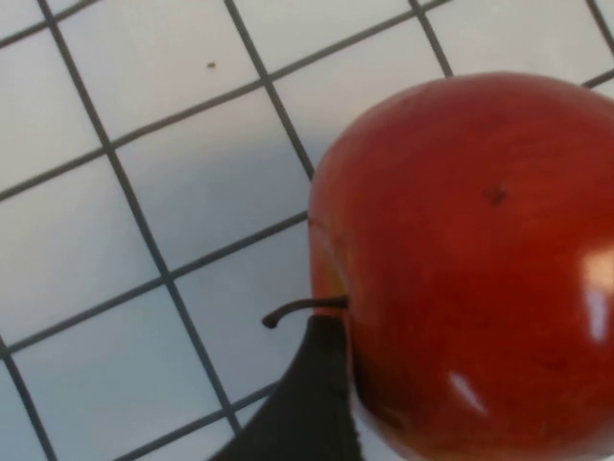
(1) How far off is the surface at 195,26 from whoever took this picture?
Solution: Around 16.9 centimetres.
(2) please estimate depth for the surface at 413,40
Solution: Roughly 17.2 centimetres.
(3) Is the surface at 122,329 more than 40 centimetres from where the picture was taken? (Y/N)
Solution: N
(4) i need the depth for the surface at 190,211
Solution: Approximately 16.5 centimetres.
